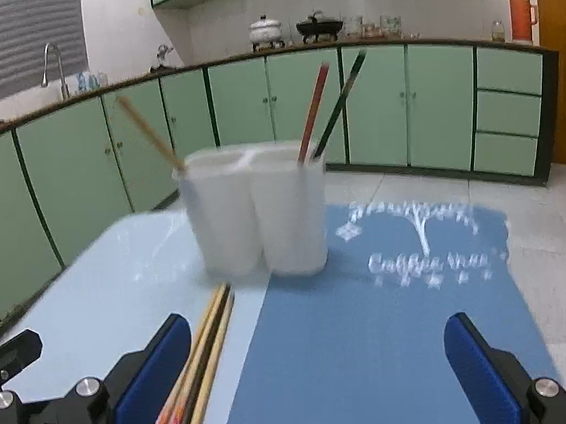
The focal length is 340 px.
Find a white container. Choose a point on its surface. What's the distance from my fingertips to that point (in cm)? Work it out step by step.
Where the fingertips would meet: at (321, 321), depth ≈ 12.9 cm
White container: at (287, 191), depth ≈ 30.2 cm
Ahead = object depth - fingertip depth = 30.2 - 12.9 = 17.3 cm
Right of the fingertips ≈ -2.8 cm
Down from the fingertips ≈ -6.9 cm
Distance = √(ahead² + right² + down²) = √(17.3² + (-2.8)² + (-6.9)²) = 18.8 cm
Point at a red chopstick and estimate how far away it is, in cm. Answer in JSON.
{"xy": [303, 151], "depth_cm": 28.1}
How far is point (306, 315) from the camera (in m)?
0.30
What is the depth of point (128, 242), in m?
0.45
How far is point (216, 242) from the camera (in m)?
0.34
